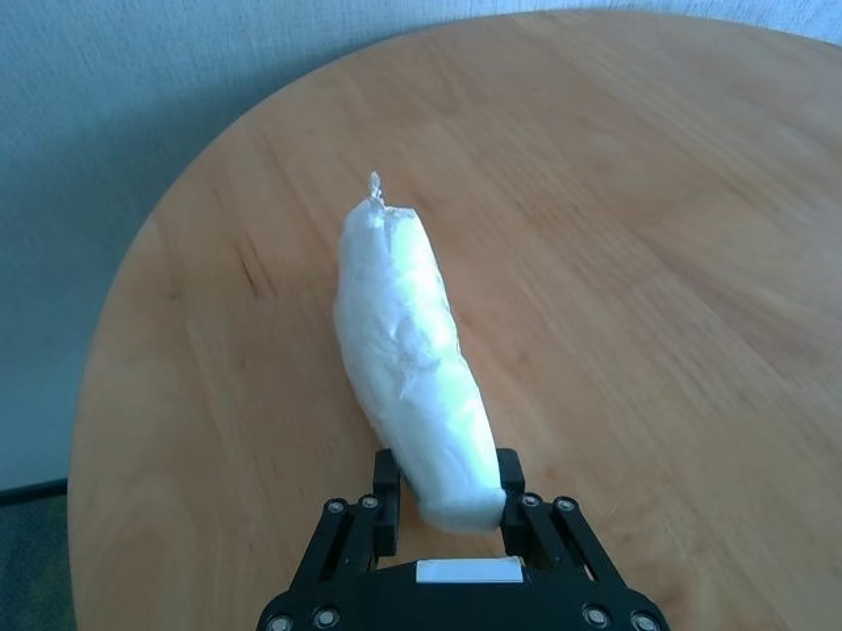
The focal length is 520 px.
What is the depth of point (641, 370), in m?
0.228
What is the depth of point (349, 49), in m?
0.422
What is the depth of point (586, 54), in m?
0.387
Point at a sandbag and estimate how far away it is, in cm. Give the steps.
Pixel: (407, 354)
Edges: (349, 378), (459, 342)
Span in the image = sqrt((459 - 349)**2 + (378 - 342)**2) = 116 px
Real span ~ 4.1 cm
Distance = focal length * real span / span in the image = 520 * 4.1 / 116 = 18.4 cm
